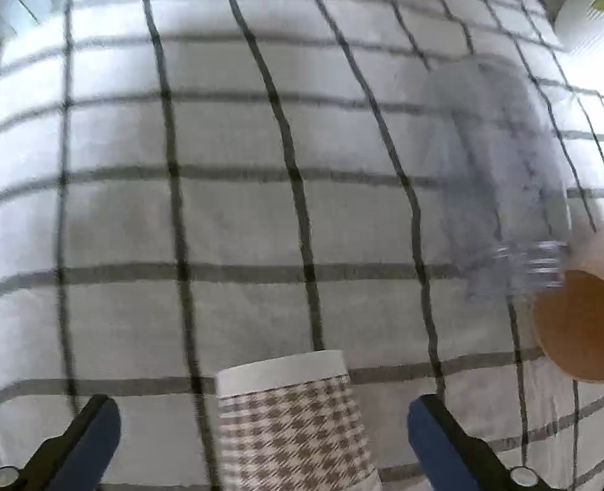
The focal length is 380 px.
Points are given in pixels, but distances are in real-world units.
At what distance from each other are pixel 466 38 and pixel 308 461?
0.313m

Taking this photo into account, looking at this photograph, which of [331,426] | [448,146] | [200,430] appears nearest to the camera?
[331,426]

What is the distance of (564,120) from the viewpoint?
0.856ft

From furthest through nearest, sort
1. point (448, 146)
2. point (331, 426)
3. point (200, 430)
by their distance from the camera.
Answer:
1. point (448, 146)
2. point (200, 430)
3. point (331, 426)

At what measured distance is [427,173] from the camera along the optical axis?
211mm

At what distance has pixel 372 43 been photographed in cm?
23.5

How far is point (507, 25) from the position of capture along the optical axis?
0.284 meters

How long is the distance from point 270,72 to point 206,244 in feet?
0.371

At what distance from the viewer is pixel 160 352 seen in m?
0.160

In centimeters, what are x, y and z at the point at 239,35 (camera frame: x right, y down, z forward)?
(-3.6, -13.6, 21.8)

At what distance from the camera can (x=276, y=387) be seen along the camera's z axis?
11.9 cm

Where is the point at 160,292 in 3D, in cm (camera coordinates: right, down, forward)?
(-6.5, 2.1, 16.6)

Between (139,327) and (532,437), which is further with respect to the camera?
(532,437)

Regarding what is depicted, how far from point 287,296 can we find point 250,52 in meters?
0.151

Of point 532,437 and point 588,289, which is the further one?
point 532,437

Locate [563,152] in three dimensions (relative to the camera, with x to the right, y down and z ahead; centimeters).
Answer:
(21.0, -8.1, 24.9)

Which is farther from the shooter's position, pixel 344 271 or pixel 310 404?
pixel 344 271

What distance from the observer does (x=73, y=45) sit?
0.198 metres

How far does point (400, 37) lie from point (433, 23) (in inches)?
1.76

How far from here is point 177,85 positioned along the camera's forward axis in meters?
0.200

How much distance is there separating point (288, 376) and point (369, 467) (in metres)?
0.046

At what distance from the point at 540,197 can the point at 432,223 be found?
0.066 m

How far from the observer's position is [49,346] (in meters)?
0.149
